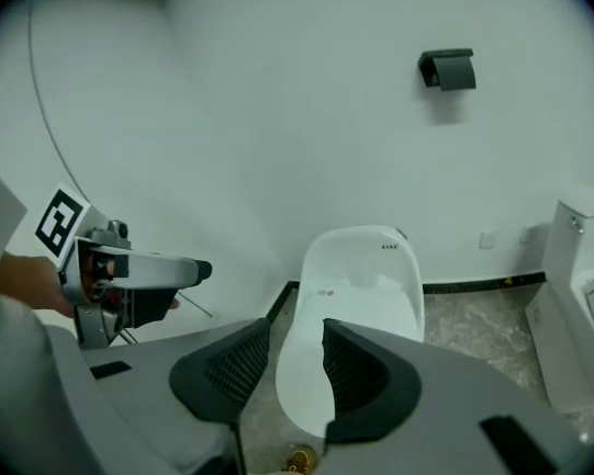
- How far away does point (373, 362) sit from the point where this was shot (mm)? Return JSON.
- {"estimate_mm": 57}
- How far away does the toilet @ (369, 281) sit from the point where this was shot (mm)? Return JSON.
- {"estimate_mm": 523}
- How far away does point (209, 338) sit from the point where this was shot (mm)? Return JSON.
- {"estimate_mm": 69}
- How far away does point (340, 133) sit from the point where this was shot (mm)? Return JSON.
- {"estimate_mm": 588}
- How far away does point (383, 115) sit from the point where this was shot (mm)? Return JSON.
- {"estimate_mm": 483}
